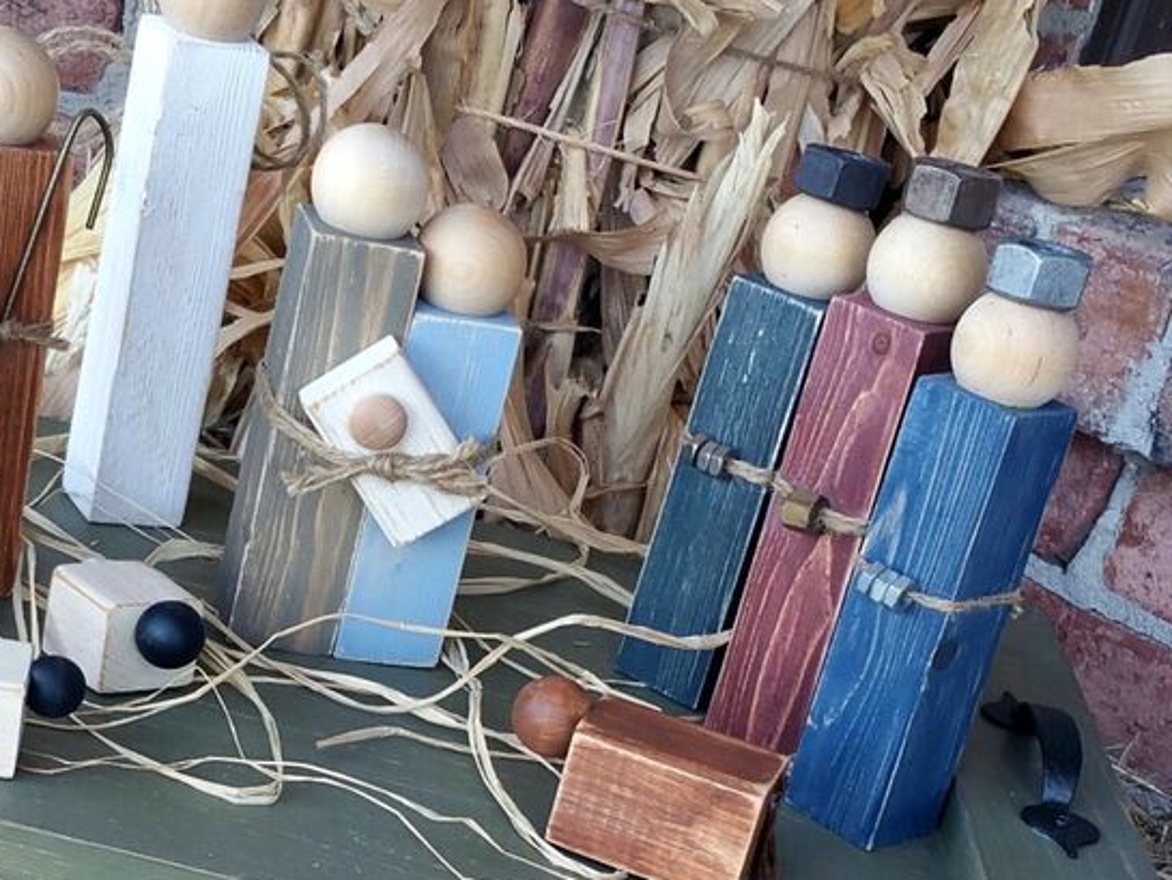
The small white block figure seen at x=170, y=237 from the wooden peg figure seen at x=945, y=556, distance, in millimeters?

approx. 277 mm

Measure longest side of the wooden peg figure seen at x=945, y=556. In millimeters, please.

approx. 189 mm

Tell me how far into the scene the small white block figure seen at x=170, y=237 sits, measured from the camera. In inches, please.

approx. 41.9 in

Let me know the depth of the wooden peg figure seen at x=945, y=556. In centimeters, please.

approx. 96.8 cm

